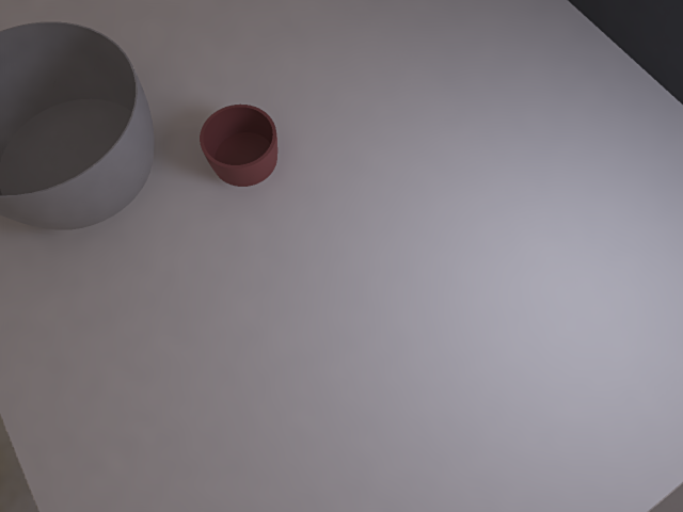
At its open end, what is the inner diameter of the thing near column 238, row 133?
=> around 9.2 centimeters
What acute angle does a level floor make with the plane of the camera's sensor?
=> around 23°
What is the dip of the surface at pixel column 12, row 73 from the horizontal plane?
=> around 83°
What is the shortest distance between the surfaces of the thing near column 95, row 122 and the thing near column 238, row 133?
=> around 6.1 centimeters
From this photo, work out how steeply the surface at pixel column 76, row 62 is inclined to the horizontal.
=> around 81°
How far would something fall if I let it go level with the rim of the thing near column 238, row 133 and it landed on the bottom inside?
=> around 5.1 centimeters
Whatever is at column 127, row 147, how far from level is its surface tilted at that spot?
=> around 88°
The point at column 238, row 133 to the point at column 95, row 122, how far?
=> around 20.8 centimeters
